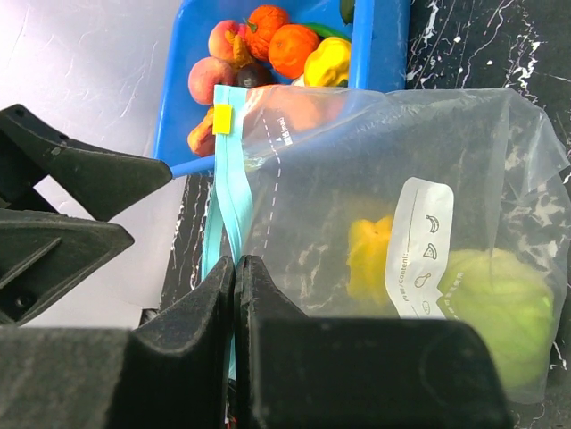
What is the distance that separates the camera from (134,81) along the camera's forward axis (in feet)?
2.30

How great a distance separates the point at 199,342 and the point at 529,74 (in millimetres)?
397

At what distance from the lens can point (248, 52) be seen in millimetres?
585

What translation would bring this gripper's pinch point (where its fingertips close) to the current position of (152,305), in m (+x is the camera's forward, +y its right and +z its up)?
(0.641, -0.261, -0.171)

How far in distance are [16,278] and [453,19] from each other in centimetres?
45.8

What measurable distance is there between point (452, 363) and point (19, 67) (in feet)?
2.42

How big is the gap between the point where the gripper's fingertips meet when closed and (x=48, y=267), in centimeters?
11.6

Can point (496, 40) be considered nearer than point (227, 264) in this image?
No

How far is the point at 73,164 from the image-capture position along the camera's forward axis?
0.829 feet

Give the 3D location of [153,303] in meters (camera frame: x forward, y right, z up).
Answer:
(0.789, -0.278, -0.186)

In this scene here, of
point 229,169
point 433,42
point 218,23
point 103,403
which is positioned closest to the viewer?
point 103,403

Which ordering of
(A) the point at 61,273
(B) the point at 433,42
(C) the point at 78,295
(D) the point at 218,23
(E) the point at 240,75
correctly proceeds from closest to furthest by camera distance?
(A) the point at 61,273 < (B) the point at 433,42 < (E) the point at 240,75 < (D) the point at 218,23 < (C) the point at 78,295

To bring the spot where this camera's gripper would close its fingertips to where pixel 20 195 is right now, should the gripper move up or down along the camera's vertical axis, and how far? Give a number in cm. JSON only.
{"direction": "up", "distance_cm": 3.1}

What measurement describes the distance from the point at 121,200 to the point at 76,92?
487 millimetres

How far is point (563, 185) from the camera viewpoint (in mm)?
322

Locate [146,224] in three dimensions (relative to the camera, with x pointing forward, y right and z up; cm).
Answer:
(75.2, -27.7, -2.0)

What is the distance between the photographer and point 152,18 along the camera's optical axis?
0.71 meters

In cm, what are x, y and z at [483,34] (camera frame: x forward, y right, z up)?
(39.4, 19.4, 17.7)

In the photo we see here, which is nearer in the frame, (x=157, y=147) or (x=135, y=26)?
(x=157, y=147)

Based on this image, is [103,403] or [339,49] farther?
[339,49]

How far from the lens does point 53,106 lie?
618mm

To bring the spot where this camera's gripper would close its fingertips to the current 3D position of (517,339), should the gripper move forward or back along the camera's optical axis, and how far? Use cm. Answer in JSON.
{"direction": "forward", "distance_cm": 16.2}

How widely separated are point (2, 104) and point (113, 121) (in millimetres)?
173

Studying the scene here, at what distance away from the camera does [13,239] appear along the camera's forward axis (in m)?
0.19

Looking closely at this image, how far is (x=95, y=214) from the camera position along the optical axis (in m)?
0.27

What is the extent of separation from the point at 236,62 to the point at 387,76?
27.7cm

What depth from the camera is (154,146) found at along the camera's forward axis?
0.59 m
